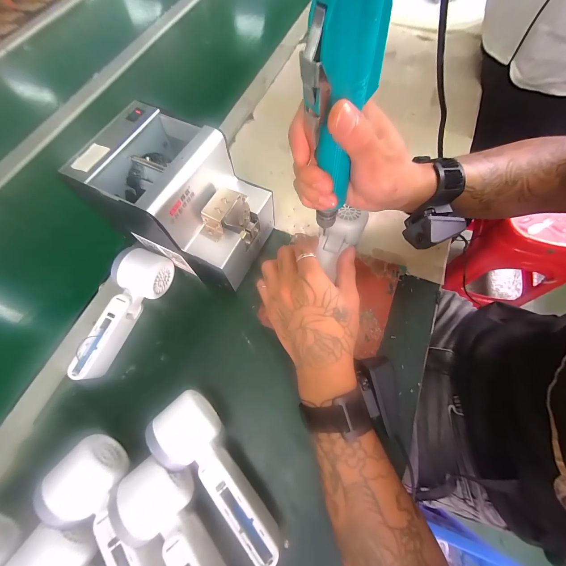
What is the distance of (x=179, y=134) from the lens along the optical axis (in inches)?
11.53

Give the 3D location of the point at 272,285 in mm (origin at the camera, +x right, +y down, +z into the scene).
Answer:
(-11, 3, 268)

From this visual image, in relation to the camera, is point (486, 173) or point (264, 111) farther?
point (264, 111)

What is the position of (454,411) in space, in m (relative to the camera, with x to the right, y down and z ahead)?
(0.258, 0.193, 0.379)

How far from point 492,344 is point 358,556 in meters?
0.352

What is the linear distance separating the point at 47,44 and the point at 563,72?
137.2cm

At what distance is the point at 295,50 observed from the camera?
0.552m

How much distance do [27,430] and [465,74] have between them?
2.950ft

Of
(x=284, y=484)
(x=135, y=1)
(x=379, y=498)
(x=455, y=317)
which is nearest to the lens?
(x=379, y=498)

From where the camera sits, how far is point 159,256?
328mm

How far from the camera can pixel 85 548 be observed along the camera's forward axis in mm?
222

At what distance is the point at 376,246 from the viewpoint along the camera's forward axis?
0.367 metres

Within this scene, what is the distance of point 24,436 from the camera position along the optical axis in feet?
0.919

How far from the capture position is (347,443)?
0.702ft

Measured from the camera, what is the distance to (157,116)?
0.925 ft

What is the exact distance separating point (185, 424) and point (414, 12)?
0.944 metres

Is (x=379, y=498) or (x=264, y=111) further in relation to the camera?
(x=264, y=111)

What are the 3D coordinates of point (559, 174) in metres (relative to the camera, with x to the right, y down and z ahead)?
(0.300, -0.118, 0.273)

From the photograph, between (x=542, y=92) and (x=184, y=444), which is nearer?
(x=184, y=444)

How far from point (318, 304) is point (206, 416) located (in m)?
0.168

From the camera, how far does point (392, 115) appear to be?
0.476 m

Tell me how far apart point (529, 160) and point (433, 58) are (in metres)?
0.423

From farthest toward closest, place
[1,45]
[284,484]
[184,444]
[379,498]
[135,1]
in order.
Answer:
[135,1] > [1,45] > [284,484] > [184,444] > [379,498]
